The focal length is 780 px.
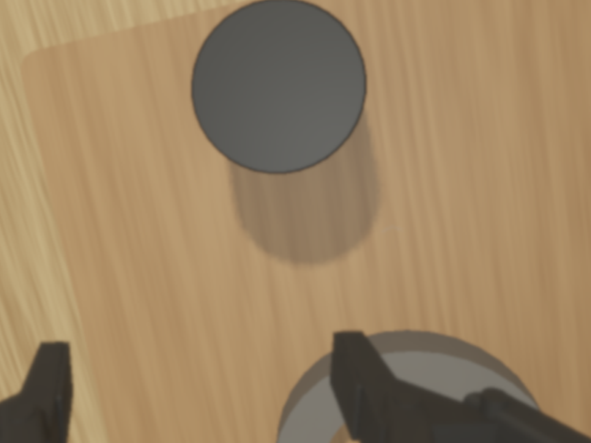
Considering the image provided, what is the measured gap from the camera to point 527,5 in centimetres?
31.5

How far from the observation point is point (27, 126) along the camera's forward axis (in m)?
0.333

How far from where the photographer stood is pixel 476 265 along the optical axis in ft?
1.113

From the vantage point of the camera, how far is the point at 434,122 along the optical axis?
32.6cm

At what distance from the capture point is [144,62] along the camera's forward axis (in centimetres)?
32.3

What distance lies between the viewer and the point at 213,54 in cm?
25.7

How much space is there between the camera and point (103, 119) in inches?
12.94

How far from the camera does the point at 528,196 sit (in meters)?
0.332

